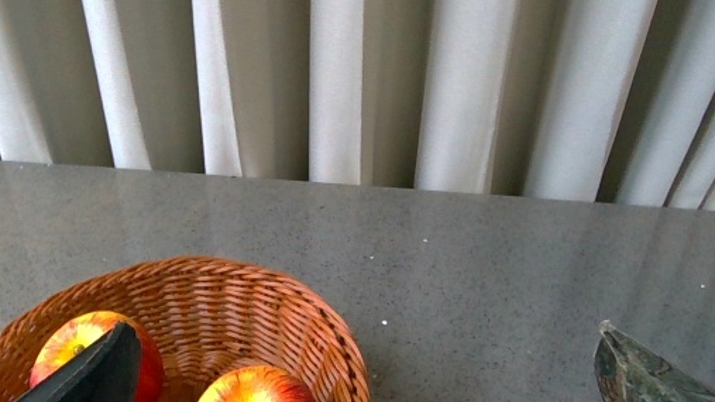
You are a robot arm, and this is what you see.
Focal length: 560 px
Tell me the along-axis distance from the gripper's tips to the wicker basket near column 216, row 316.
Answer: 24.6 cm along the approach axis.
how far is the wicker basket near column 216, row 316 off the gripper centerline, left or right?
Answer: Probably 7.8 cm left.
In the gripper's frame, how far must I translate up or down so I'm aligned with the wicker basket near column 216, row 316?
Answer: It's 19.5 cm down.
